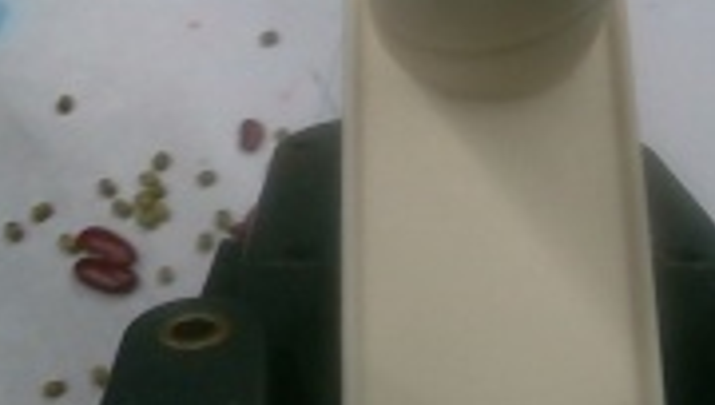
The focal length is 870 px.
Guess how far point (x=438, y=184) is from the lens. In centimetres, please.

about 8 cm

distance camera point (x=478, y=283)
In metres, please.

about 0.08 m

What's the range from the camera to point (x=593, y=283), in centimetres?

about 8 cm

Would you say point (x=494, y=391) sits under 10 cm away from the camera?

yes

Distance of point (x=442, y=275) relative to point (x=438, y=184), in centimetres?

about 1 cm

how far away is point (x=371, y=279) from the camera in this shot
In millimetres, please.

about 79 mm

